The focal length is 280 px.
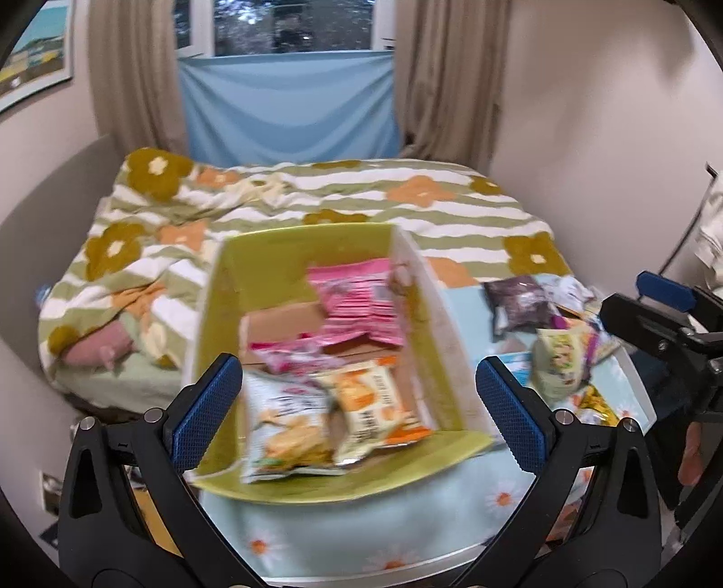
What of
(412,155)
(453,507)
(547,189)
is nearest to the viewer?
(453,507)

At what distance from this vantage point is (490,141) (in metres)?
1.35

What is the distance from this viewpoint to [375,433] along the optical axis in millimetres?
250

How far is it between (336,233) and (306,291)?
0.11 meters

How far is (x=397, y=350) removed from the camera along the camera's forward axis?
0.38 m

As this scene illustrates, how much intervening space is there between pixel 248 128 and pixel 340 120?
515mm

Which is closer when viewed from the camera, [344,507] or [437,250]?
[344,507]

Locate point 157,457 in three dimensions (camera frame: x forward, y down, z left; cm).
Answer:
(4.5, 4.5, 5.1)

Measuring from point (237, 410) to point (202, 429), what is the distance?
0.904 ft

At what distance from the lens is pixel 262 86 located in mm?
1135

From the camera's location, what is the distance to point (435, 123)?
1.27 m

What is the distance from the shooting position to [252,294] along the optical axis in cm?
39.8

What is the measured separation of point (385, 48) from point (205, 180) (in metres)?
1.14

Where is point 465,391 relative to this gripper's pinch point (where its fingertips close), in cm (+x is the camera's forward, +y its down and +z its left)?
(10.5, 7.1, -10.0)

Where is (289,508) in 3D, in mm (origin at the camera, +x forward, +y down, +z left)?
(226, 258, 80)

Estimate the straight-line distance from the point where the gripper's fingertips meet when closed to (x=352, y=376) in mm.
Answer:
183

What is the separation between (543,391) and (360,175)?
106.5cm

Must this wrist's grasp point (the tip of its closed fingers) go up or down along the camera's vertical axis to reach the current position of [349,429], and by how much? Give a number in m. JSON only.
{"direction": "down", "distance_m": 0.118}

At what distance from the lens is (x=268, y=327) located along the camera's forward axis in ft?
1.31

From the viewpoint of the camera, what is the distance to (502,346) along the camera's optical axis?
38.4 cm

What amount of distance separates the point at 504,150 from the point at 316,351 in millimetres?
1550

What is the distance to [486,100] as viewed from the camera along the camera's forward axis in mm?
1204

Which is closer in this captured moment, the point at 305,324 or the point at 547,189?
the point at 305,324

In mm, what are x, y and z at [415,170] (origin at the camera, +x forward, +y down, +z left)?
(1141, -476, -243)

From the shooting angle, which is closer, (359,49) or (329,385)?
(329,385)

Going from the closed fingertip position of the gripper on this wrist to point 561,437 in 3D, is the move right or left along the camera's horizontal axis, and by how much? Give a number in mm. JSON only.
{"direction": "right", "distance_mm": 58}

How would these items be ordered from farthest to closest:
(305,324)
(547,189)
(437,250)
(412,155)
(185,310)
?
(412,155) → (547,189) → (437,250) → (185,310) → (305,324)
